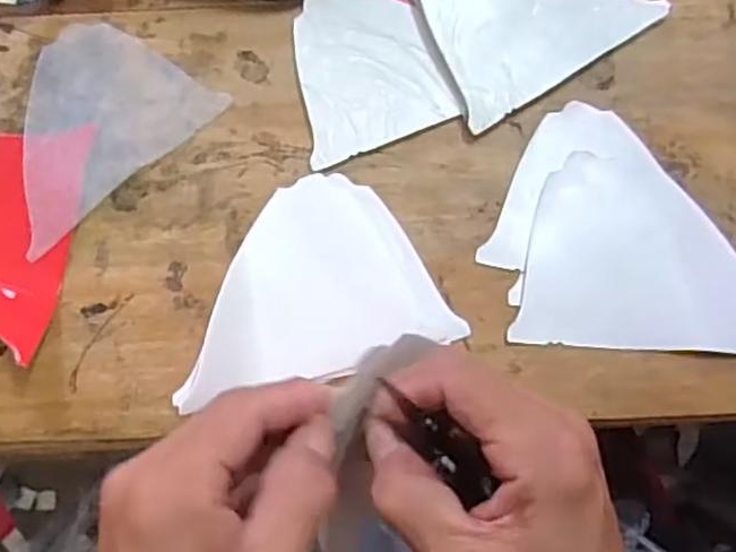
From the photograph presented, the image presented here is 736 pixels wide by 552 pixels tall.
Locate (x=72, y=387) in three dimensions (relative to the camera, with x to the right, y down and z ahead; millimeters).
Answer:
(-145, 55, 370)

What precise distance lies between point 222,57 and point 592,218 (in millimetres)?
221

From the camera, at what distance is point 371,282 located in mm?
389

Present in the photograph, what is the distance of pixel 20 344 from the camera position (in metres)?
0.370

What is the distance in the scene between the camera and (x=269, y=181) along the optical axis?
15.89 inches

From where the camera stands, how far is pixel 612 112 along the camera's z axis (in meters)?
0.422

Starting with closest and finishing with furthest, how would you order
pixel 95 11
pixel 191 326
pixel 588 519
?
1. pixel 588 519
2. pixel 191 326
3. pixel 95 11

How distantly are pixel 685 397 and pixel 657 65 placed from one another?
7.24 inches

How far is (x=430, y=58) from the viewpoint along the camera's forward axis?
41.8cm

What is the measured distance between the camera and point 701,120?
42.3 cm

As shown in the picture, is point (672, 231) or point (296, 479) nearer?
point (296, 479)

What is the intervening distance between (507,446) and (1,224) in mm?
285

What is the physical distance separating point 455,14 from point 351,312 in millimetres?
178

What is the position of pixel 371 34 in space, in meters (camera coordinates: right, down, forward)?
(0.002, -0.137, 0.423)

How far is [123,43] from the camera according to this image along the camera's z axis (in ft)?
1.381

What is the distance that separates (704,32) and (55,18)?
0.375 m

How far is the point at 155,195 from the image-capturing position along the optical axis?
1.308ft

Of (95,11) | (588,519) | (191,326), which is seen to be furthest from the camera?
(95,11)

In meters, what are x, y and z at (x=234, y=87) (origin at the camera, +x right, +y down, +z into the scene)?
(-0.075, -0.106, 0.415)

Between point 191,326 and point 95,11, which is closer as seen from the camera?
point 191,326

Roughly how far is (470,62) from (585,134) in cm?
7.3

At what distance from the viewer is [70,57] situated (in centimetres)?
41.8
